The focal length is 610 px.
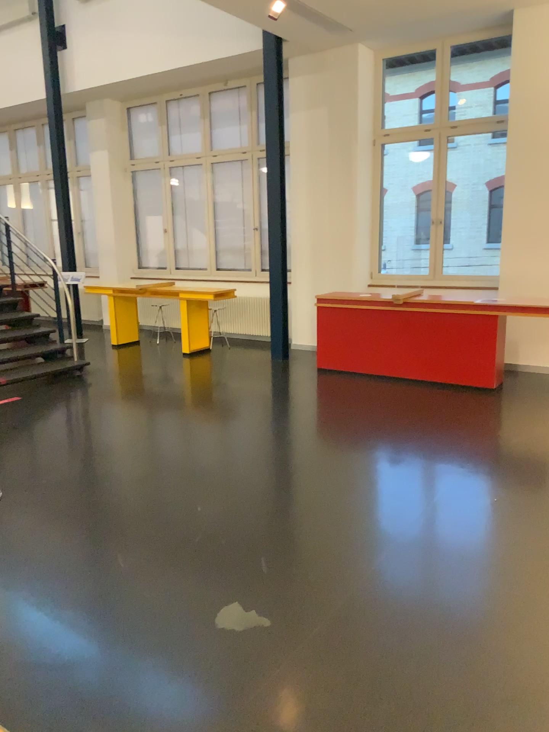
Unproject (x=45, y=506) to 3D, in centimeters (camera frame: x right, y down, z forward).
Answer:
(-136, 88, 362)

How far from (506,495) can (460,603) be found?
3.97ft

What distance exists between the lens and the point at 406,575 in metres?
2.81

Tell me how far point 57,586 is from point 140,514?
76 centimetres

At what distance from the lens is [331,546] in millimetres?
3096

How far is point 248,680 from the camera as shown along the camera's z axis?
2.18m

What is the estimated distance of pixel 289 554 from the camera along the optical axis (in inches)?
119

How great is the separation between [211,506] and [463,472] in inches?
65.6

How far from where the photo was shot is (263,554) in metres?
3.03

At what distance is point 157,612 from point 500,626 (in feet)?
4.63

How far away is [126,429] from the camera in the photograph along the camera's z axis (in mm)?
4996

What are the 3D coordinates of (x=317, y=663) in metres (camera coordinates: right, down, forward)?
(0.16, 1.13, 2.25)

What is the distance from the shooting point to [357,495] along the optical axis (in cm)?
369

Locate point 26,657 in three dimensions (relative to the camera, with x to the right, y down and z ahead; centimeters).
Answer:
(-94, 114, 231)

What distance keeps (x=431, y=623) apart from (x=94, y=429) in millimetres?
3332

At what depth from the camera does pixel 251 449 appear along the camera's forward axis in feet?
14.8

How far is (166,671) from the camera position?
2227 mm
